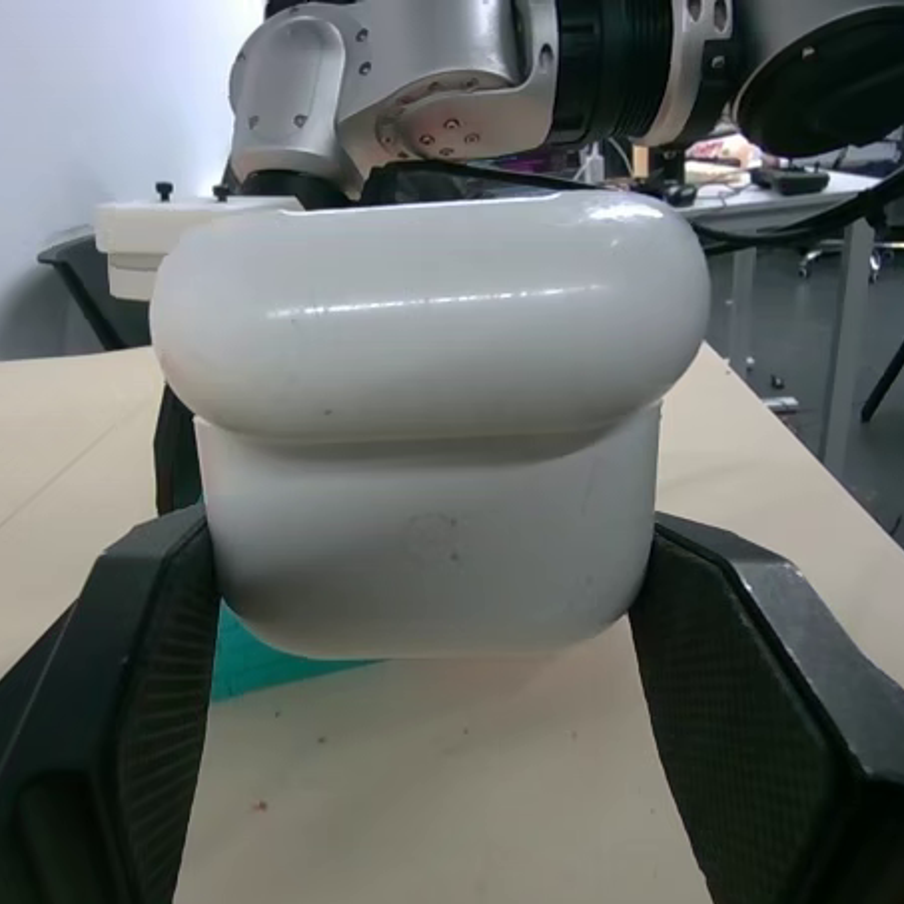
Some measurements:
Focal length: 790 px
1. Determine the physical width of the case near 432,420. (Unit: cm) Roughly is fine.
5 centimeters
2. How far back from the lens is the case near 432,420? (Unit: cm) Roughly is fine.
8 centimeters
